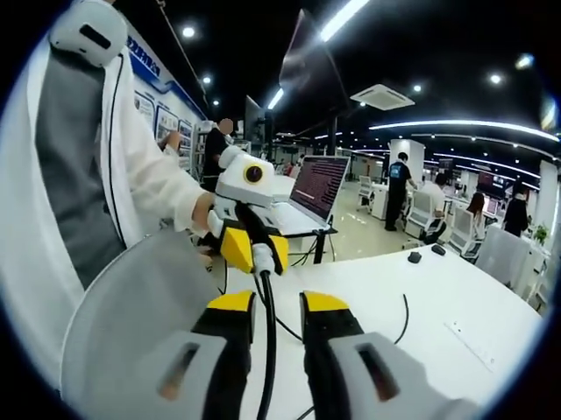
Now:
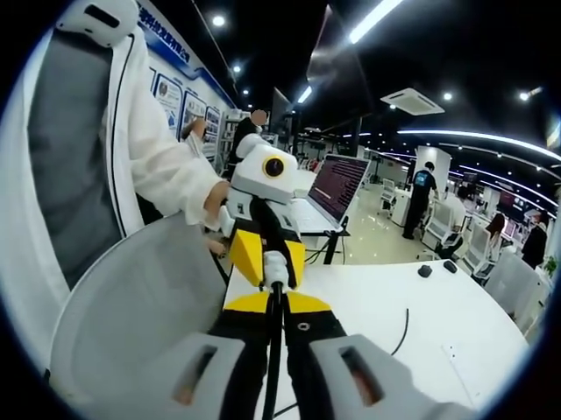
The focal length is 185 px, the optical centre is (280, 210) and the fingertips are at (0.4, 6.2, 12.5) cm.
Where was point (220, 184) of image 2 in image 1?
[204, 194]
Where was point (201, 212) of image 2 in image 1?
[189, 220]
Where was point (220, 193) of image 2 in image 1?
[206, 202]
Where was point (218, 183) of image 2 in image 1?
[203, 193]
